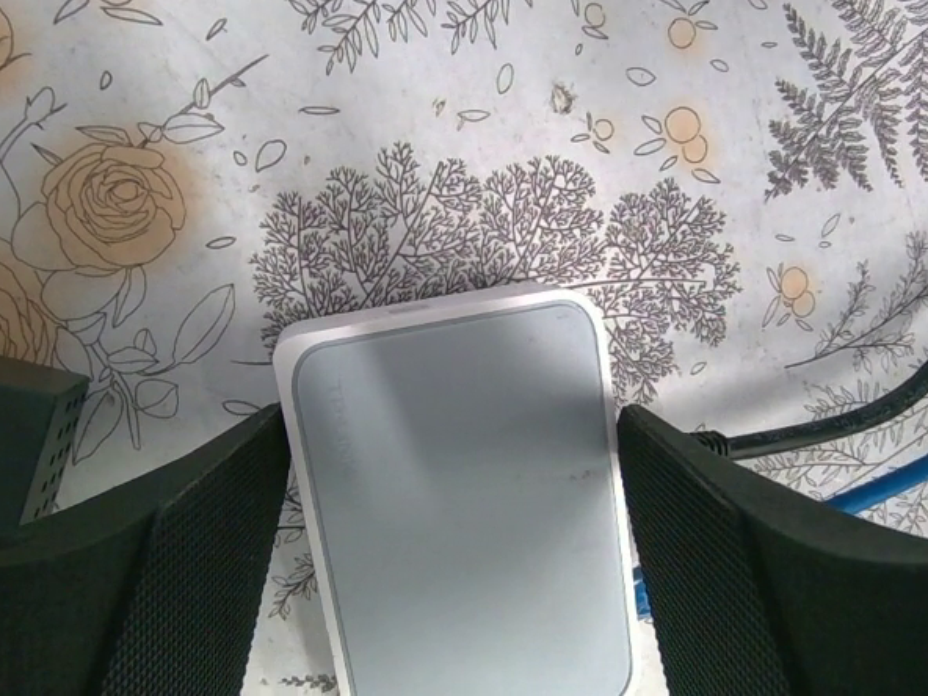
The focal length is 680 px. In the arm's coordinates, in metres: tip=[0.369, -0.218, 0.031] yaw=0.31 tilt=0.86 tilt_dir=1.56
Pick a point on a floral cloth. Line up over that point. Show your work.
Floral cloth: at (162, 148)
Spot straight below the gripper: (457, 411)
Error right in the picture ≈ -0.059 m
Error up in the picture ≈ 0.057 m
Picture right, in the arm's axes = (cos(yaw), sin(yaw)) = (cos(0.31), sin(0.31)) = (0.952, 0.305)
Picture up, in the arm's axes = (-sin(yaw), cos(yaw)) = (-0.305, 0.952)
Move = error right × picture right + error up × picture up = -0.059 × (0.952, 0.305) + 0.057 × (-0.305, 0.952) = (-0.074, 0.036) m
Target = tip + move = (0.369, -0.218) + (-0.074, 0.036) = (0.295, -0.182) m
Distance to move = √((-0.074)² + 0.036²) = 0.082 m
Lined up before moving (within 0.02 m)? 0.082 ≥ 0.02, so no
